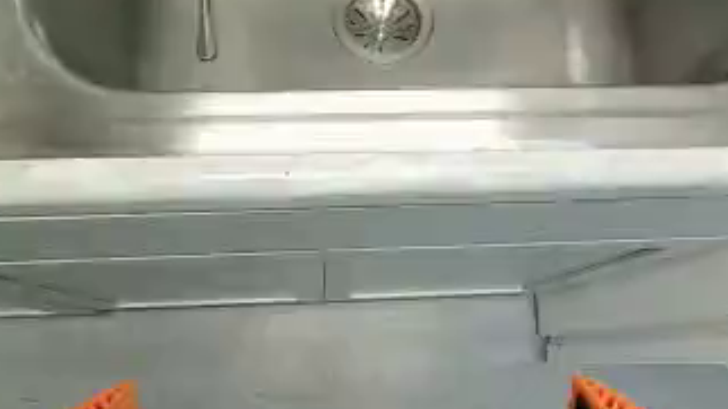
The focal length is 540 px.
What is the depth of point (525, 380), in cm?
120.6
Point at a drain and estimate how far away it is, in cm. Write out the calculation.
Pixel: (380, 19)
Endpoints: (335, 19), (430, 19)
Span in the image = 430 - 335 = 95 px
True span ≈ 10.7 cm
Depth = focal length × true span / span in the image = 540 × 10.7 / 95 = 60.8 cm
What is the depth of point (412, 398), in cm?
118.5
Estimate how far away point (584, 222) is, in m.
0.451
